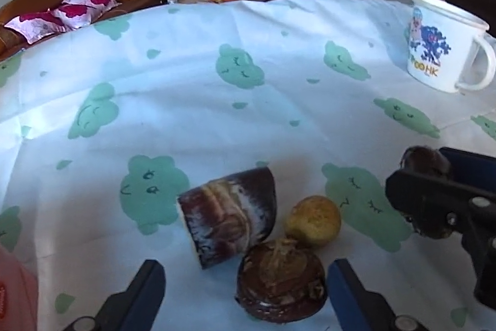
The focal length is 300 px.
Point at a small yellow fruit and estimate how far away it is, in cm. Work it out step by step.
Position in the image: (313, 221)
Opposite edges: (292, 208), (338, 233)
Apparent size = √((338 − 292)² + (233 − 208)²) = 52 px
Real size ≈ 2.5 cm
Distance = focal length × real size ÷ apparent size = 300 × 2.5 ÷ 52 = 14.4 cm
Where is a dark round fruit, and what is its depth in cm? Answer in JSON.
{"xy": [280, 280], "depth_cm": 11.7}
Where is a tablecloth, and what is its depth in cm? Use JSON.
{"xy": [254, 97], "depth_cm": 25.4}
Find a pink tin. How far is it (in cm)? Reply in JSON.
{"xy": [4, 289], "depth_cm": 10.0}
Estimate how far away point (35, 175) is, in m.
0.193
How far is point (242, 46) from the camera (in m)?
0.293
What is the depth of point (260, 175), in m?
0.140
